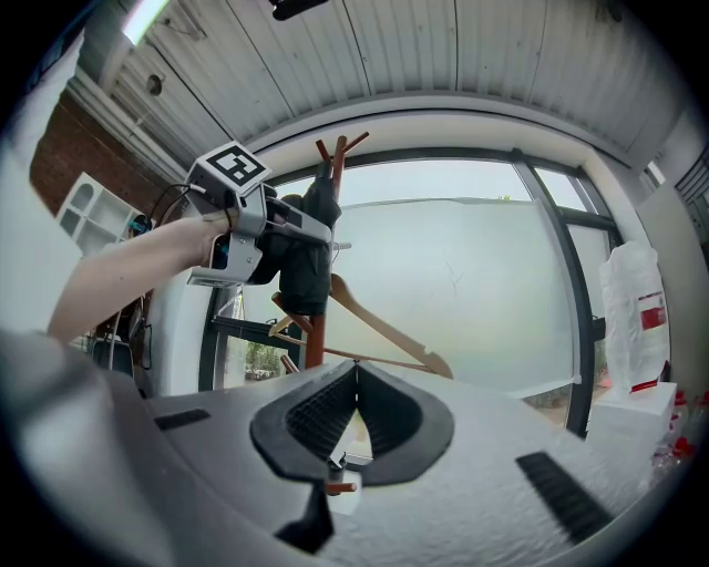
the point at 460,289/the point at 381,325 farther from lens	the point at 460,289
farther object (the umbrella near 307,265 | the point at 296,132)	the point at 296,132
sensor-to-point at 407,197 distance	104.5 cm
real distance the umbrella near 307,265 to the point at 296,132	159.7 cm
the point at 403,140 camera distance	104.3 cm
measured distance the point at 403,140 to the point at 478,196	70.4 cm
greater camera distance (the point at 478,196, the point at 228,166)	the point at 478,196
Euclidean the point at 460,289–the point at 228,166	96.1 cm
